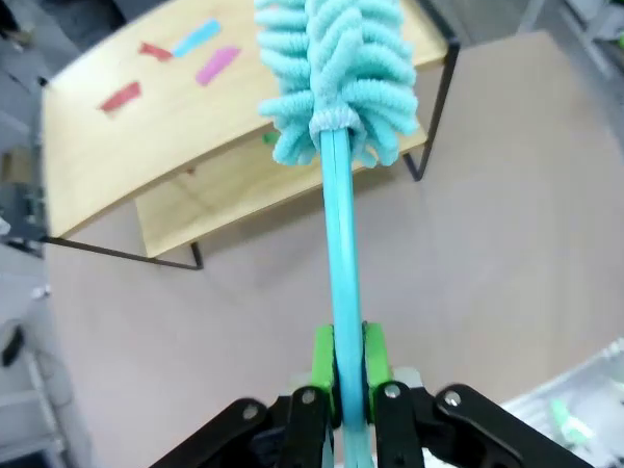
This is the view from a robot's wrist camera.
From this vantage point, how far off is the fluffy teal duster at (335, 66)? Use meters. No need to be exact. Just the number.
0.11
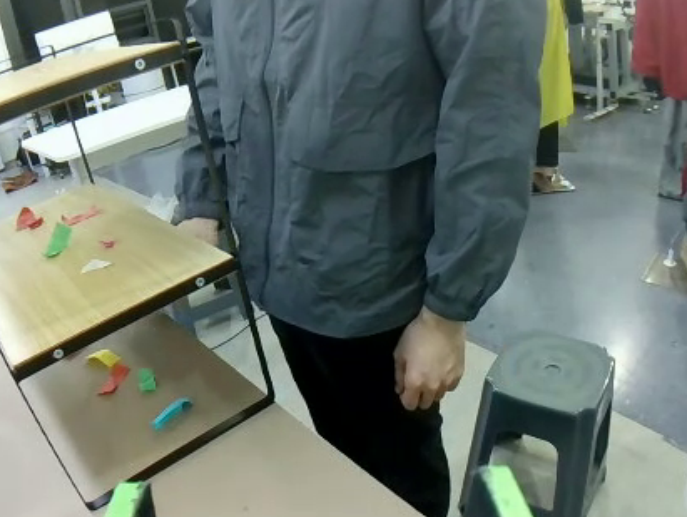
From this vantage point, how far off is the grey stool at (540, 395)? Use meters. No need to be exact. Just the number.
1.15
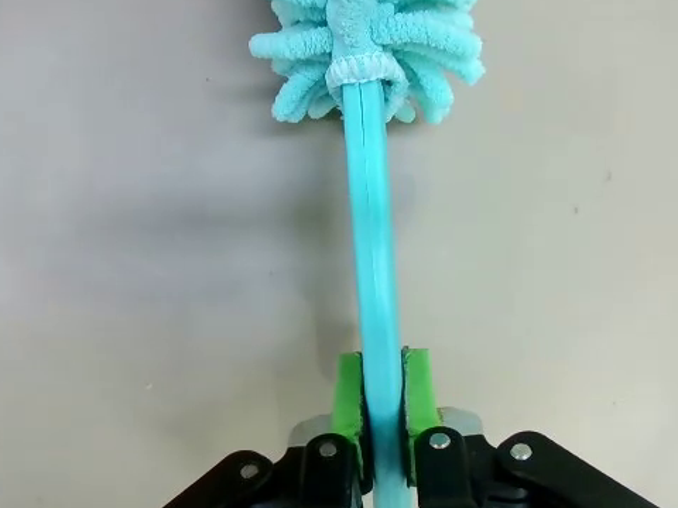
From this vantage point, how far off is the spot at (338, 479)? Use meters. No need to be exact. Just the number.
0.09
